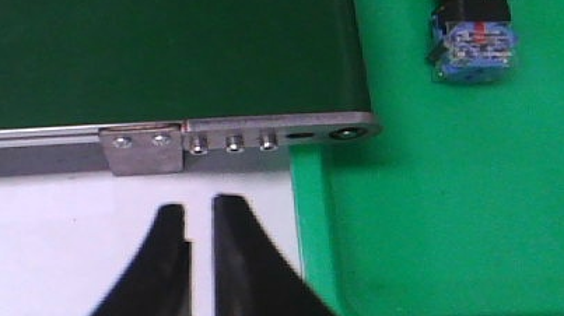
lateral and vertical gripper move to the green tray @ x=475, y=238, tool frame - 12.5 cm right; 11.6 cm down
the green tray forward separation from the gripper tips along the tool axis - 17.5 cm
